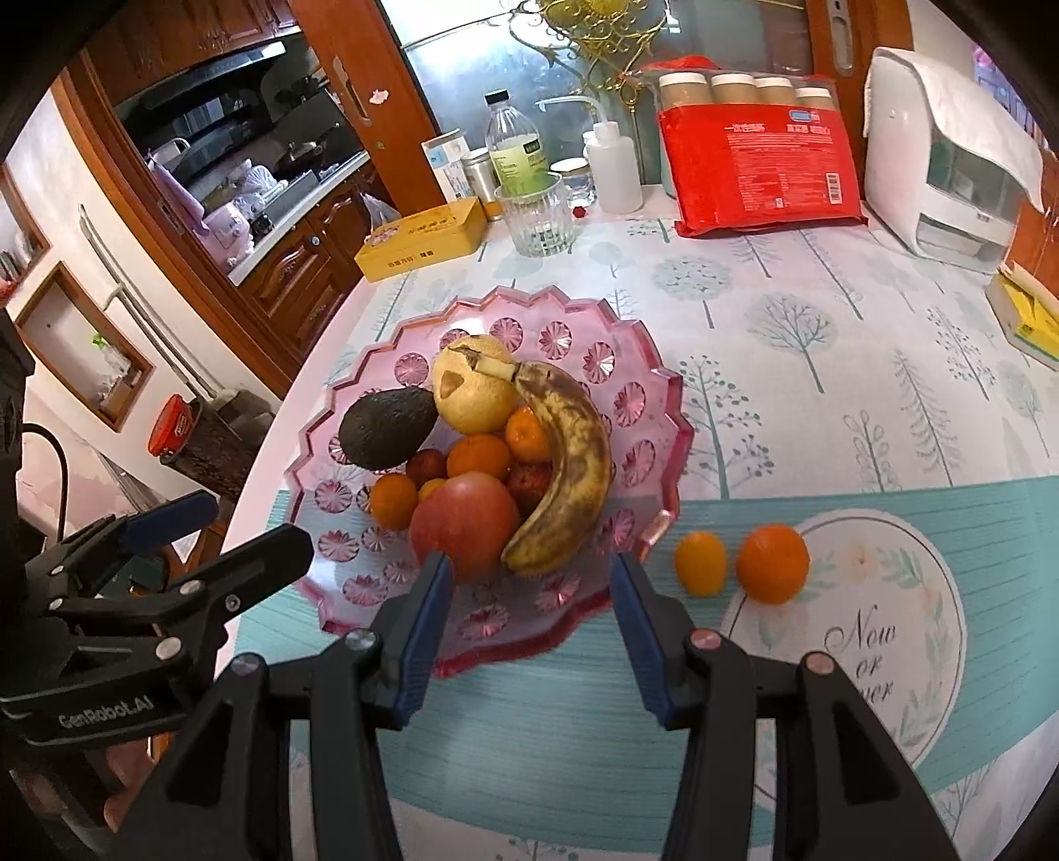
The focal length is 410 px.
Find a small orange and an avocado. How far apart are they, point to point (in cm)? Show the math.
Small orange: at (774, 554), depth ≈ 18.5 cm
Avocado: at (384, 428), depth ≈ 26.5 cm
Difference across the image ≈ 24.2 cm
Depth difference = 26.5 - 18.5 = 8.0 cm
Total distance = √(difference across the image² + depth difference²) = √(24.2² + 8.0²) = 25.5 cm
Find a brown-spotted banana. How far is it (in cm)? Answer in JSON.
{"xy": [560, 524], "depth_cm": 20.5}
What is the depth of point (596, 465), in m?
0.23
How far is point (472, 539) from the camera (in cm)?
20.1
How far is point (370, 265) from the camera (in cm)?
51.5
